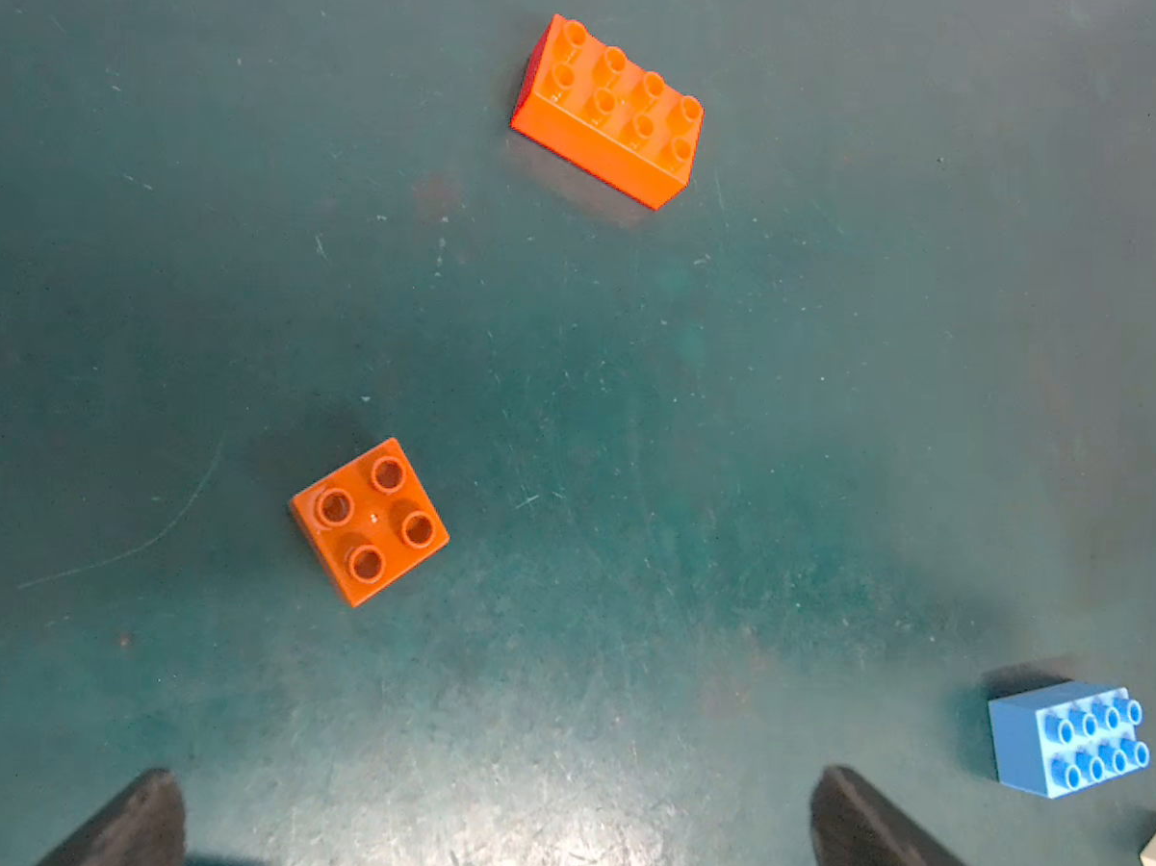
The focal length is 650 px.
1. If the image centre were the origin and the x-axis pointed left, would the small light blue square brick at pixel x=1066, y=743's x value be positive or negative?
Negative.
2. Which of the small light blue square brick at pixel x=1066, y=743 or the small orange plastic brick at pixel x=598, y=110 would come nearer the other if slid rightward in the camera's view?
The small orange plastic brick.
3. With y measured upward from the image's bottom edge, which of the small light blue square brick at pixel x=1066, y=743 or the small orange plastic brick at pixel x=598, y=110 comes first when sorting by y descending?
The small orange plastic brick.
